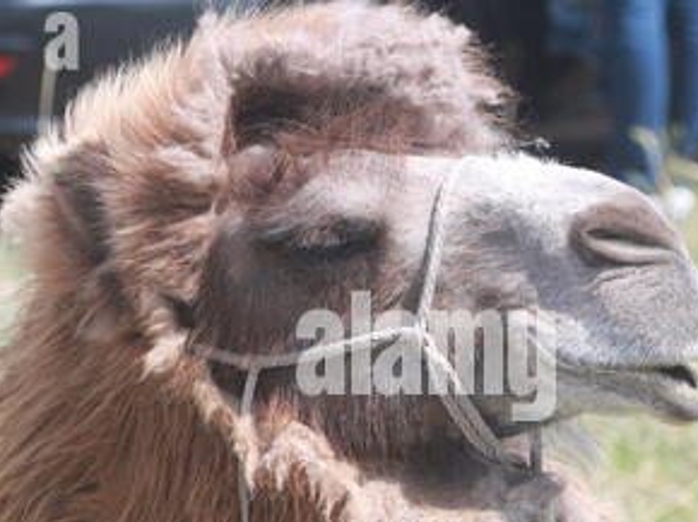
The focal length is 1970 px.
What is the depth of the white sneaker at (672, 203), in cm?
738.5
